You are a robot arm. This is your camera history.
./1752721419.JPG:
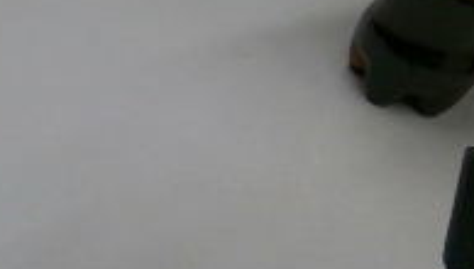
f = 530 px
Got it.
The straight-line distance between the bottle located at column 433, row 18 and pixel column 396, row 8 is 1.7 centimetres.
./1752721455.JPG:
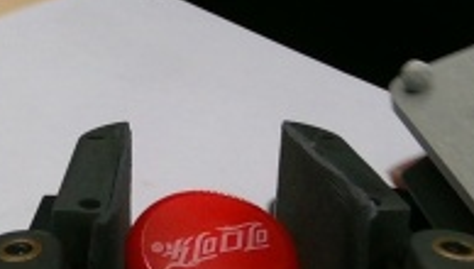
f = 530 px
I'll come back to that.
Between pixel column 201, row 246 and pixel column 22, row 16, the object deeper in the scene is pixel column 22, row 16.
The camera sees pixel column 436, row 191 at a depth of 11.0 centimetres.
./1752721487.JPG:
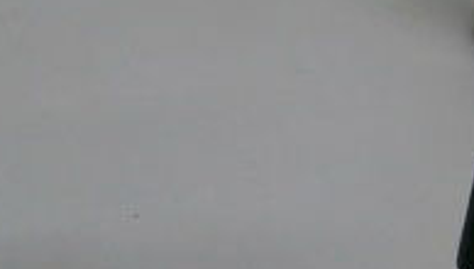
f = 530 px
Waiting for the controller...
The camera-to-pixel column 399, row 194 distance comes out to 22.3 centimetres.
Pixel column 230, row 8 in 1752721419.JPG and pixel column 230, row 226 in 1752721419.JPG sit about 15.4 centimetres from each other.
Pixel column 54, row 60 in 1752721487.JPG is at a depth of 21.6 centimetres.
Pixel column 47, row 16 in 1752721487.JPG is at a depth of 23.3 centimetres.
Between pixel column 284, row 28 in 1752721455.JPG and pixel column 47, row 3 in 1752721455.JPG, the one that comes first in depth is pixel column 47, row 3 in 1752721455.JPG.
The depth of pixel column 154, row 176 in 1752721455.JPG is 37.8 centimetres.
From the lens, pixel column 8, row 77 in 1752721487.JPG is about 20.1 centimetres away.
